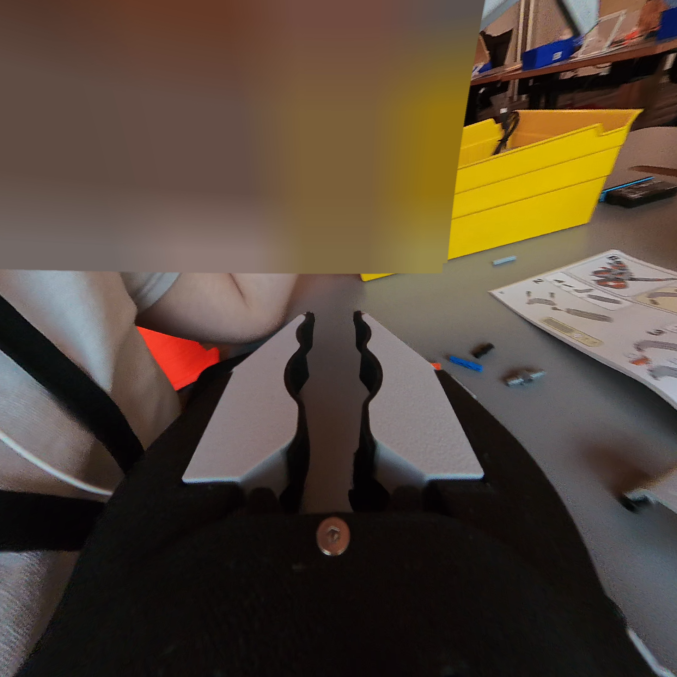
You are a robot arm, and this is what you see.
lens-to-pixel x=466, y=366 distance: 8.5 in
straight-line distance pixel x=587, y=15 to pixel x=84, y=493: 14.4 in
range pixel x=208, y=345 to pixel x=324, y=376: 53.8 in
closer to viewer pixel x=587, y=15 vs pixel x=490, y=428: pixel x=490, y=428
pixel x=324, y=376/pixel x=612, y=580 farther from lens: pixel x=324, y=376
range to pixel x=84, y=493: 6.0 in
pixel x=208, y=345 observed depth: 57.1 in
